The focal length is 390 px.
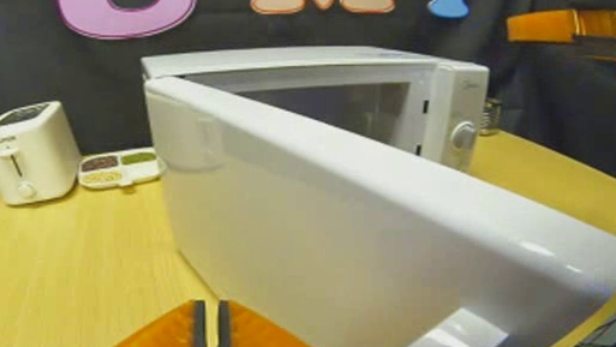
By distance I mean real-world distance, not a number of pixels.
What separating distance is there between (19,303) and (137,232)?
182 millimetres

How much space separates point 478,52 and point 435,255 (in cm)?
94.4

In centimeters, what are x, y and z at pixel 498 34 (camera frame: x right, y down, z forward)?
(53.8, -40.5, 88.0)

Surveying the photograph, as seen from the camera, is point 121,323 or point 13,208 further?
point 13,208

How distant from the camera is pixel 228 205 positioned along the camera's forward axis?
24.5cm

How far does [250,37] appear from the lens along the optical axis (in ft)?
2.341

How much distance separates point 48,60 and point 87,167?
25.9cm

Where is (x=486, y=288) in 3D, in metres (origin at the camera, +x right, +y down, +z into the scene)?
(0.060, 0.041, 0.110)

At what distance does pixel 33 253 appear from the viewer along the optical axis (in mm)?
358

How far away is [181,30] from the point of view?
657 millimetres

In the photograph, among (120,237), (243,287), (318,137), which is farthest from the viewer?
(120,237)

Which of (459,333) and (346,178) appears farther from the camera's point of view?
(346,178)

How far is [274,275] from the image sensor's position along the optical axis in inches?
8.65

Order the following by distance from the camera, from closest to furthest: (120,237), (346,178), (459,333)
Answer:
(459,333) → (346,178) → (120,237)

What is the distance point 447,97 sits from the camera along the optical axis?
1.490 feet

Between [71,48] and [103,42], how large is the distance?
6.7 cm

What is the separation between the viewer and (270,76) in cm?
35.4

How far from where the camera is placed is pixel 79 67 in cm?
61.6

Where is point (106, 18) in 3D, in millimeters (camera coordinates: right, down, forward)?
(-360, -337, 590)

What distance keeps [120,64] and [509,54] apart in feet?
3.118

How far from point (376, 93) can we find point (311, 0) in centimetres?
35.0

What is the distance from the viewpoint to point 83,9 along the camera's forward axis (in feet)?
1.845
